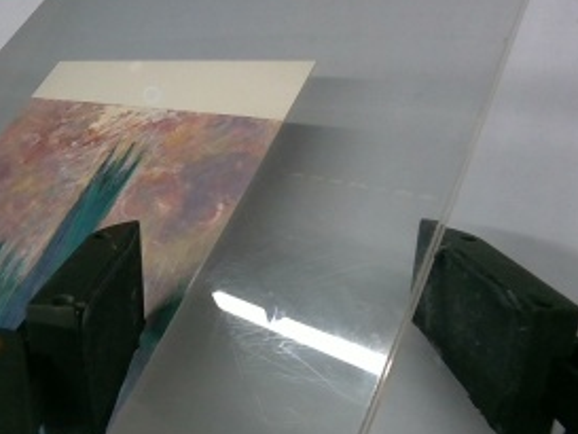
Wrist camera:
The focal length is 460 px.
- Estimate how far point (225, 221) lies from point (382, 420) in the physical scene. Give it in centimetres. No need to be exact.
- Close to 6 cm.
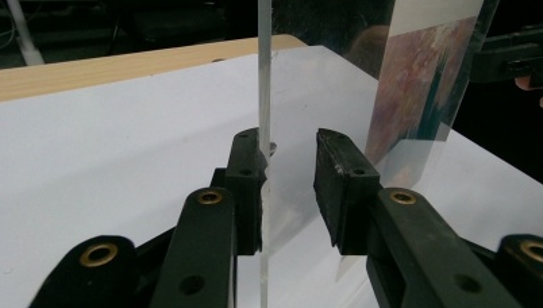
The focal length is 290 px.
- Estimate how far point (509, 35) lies from point (326, 174) in the physical scene. Give it in centimetres. No need to be exact.
- Close to 26 cm.
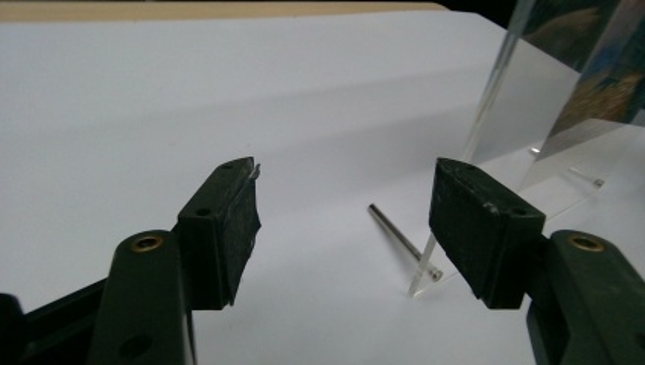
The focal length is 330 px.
- Estimate how far point (160, 81) lies from point (368, 142) in the physical scene. Give it in centimetres. No need to be exact.
- Close to 20 cm.
